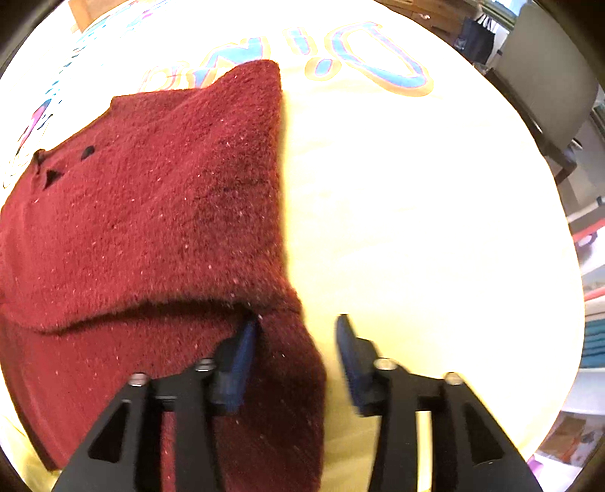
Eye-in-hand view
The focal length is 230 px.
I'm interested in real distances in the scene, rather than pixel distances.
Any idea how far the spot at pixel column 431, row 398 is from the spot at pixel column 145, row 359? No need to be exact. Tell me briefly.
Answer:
146 mm
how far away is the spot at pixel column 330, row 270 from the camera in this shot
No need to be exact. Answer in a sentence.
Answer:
It's roughly 130 mm from the lens.
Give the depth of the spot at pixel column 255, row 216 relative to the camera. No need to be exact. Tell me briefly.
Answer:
Somewhere near 118 mm.
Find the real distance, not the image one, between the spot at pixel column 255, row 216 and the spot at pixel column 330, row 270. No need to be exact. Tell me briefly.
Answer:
Around 51 mm.
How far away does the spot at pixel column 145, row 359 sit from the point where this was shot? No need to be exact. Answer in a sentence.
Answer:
It's about 109 mm away.
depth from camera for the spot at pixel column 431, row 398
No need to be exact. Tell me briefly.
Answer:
Somewhere near 60 mm.
